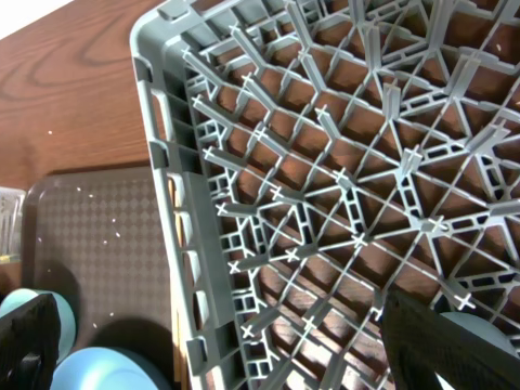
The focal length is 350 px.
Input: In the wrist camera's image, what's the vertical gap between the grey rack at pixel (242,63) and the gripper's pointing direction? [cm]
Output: Up by 4 cm
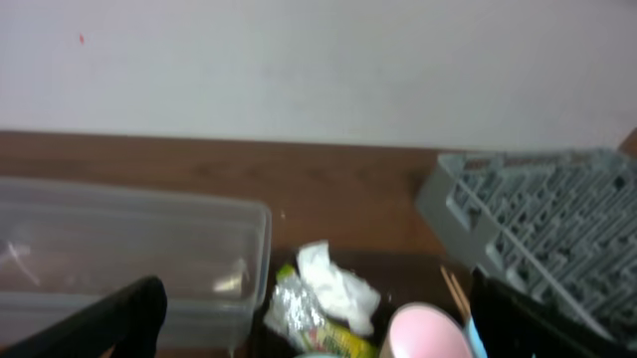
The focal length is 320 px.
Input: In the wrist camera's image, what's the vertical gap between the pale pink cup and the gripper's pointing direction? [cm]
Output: Down by 20 cm
